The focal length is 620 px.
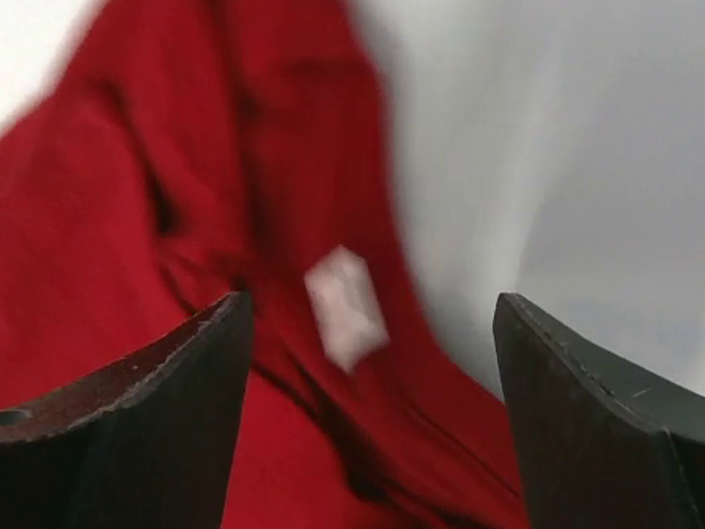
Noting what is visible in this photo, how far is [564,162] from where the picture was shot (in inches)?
6.31

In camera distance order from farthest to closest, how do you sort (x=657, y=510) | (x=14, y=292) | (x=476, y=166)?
1. (x=14, y=292)
2. (x=476, y=166)
3. (x=657, y=510)

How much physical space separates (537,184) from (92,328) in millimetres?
162

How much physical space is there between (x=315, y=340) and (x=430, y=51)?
8.9cm

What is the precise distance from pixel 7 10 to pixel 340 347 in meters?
0.19

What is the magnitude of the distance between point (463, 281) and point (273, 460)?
0.08m

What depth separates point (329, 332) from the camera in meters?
0.18

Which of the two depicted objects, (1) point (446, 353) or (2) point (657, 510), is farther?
(1) point (446, 353)

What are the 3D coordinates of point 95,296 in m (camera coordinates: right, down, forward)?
(-0.091, 0.011, 0.222)

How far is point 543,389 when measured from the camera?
0.10 meters

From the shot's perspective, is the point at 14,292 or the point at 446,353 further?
the point at 14,292

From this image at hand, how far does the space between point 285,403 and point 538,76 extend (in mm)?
118

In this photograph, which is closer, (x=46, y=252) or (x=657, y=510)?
(x=657, y=510)

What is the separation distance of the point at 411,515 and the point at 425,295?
65mm

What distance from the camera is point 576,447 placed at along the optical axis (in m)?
0.09

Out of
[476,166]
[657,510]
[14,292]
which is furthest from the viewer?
[14,292]

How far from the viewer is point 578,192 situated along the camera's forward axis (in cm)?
15.9

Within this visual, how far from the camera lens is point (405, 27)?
17.3 cm

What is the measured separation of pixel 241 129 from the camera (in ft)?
0.59

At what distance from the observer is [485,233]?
0.17m

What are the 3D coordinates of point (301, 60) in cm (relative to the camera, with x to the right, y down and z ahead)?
(-1.5, -5.8, 17.5)

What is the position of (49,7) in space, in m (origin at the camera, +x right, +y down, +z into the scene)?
(-0.114, -0.097, 0.233)

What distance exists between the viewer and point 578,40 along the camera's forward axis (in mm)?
155
